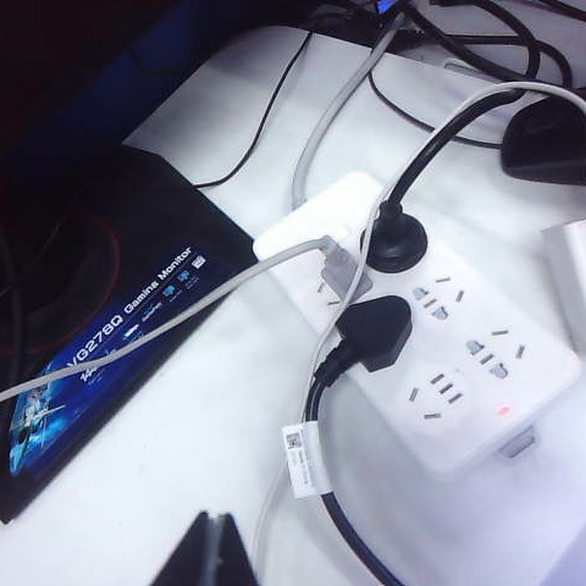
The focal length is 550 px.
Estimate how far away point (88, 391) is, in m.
0.35
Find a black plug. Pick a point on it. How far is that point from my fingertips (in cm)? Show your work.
Where the fingertips would meet: at (215, 516), depth ≈ 9.5 cm
Black plug: at (374, 326), depth ≈ 28.6 cm
Ahead = object depth - fingertip depth = 28.6 - 9.5 = 19.1 cm
Right of the fingertips ≈ 6.3 cm
Down from the fingertips ≈ -2.1 cm
Total distance = √(ahead² + right² + down²) = √(19.1² + 6.3² + (-2.1)²) = 20.2 cm
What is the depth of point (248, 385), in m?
0.34
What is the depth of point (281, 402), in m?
0.33
